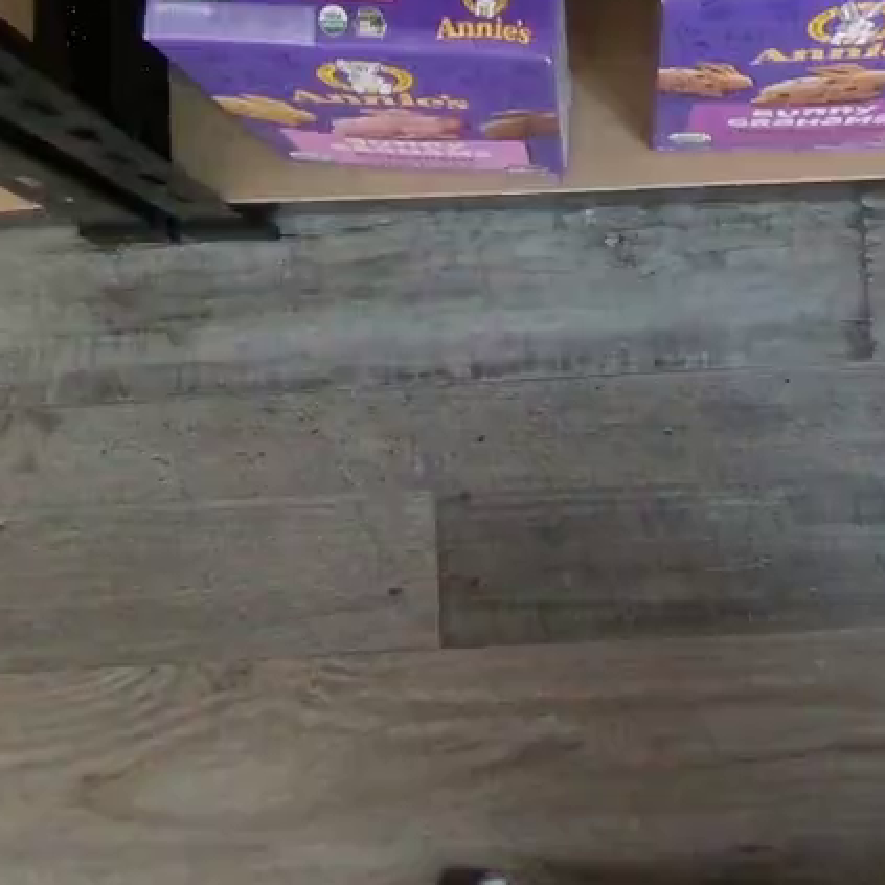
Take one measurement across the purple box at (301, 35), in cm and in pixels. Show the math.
Real span ≈ 13.9 cm
Endpoints: (148, 26), (565, 53)
Span in pixels = √((565 - 148)² + (53 - 26)²) = 418 px
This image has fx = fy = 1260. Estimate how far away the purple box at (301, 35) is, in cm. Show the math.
Depth = focal length × real span / span in pixels = 1260 × 13.9 / 418 = 41.9 cm
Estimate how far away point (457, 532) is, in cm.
67.9
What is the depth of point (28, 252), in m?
0.698
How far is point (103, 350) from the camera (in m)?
0.693
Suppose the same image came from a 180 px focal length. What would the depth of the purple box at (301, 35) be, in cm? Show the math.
Depth = focal length × real span / span in pixels = 180 × 13.9 / 418 = 6.0 cm
